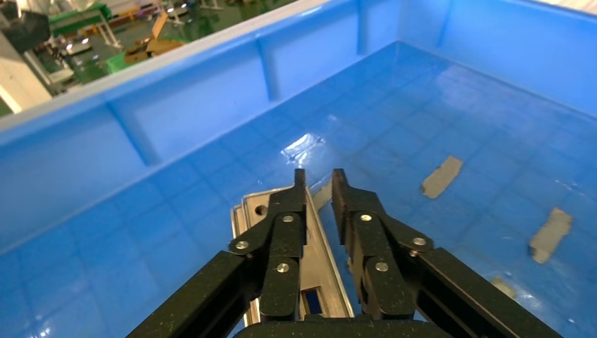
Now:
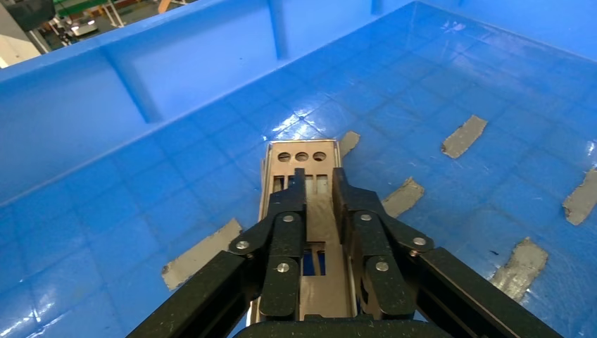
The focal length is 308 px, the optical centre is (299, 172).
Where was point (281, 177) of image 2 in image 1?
hidden
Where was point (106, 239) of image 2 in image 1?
[107, 282]
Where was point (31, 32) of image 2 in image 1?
[26, 53]
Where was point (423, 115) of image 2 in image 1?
[404, 155]
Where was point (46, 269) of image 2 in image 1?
[49, 314]
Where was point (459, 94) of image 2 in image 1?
[437, 135]
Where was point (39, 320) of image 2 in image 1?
out of view
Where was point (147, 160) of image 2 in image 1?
[145, 202]
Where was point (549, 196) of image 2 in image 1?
[517, 235]
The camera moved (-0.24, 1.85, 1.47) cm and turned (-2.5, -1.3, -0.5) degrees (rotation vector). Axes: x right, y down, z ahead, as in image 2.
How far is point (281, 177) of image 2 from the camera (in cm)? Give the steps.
In image 1: hidden, so can't triangulate
Depth by eye ~ 18.0 cm
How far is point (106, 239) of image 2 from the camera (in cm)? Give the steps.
In image 1: (107, 282)
Lens distortion: small
With the camera's turn undone = (107, 282) rotated by (2.5, 1.3, 0.5) degrees = (118, 264)
Parallax in y = 264 - 239 = 25 px
Pixels from centre = 264 - 172 = 92 px
Depth = (focal length * move down - pixels from centre * move ahead) / parallax = (308 * 1.85 - 92 * 1.47) / 25 = (569.8 - 135.24) / 25 = 434.56 / 25 = 17.4 cm
